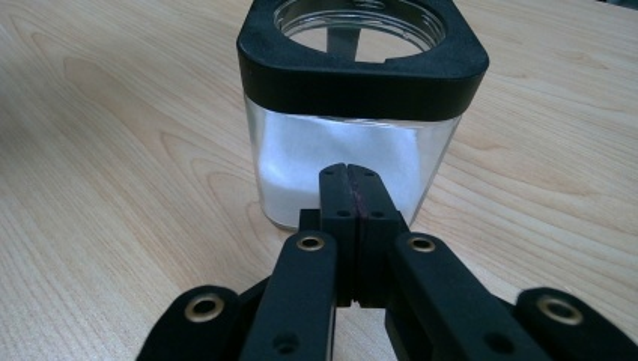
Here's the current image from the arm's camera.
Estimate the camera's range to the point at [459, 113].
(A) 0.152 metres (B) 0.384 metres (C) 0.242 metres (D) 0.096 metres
(D)
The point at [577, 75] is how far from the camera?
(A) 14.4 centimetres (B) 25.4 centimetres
(B)
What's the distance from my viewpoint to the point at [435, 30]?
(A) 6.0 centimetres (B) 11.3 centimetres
(B)
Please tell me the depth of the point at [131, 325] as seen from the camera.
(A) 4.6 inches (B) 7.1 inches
(A)
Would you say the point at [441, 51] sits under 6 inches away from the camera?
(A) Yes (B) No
(A)
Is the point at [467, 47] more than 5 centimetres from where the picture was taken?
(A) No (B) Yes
(B)
